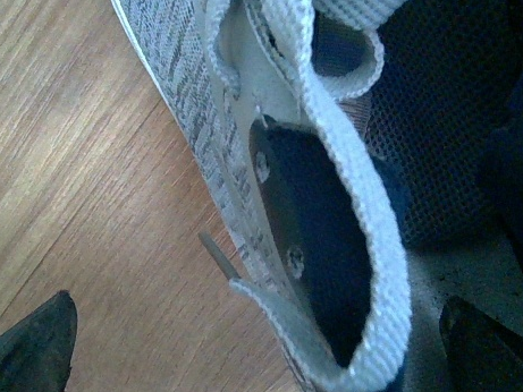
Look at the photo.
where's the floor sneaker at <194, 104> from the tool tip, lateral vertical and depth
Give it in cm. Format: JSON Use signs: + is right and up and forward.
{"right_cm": -1.3, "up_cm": 4.0, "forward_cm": 2.0}
